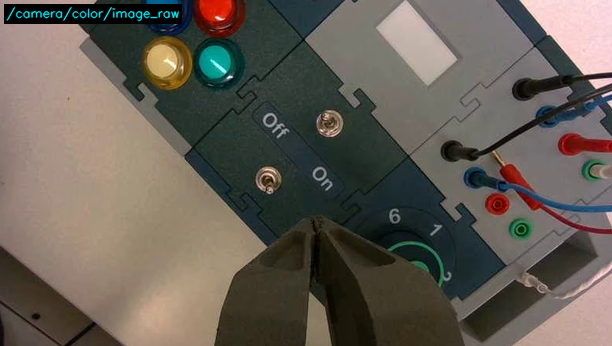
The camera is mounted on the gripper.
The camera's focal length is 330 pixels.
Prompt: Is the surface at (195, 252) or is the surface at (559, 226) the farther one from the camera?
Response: the surface at (195, 252)

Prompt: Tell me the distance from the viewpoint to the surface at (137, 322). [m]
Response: approximately 0.33 metres

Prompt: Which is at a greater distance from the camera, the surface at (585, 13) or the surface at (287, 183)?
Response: the surface at (585, 13)

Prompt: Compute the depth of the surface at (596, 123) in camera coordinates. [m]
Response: approximately 0.21 metres

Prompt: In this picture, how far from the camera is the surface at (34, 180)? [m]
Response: approximately 0.32 metres

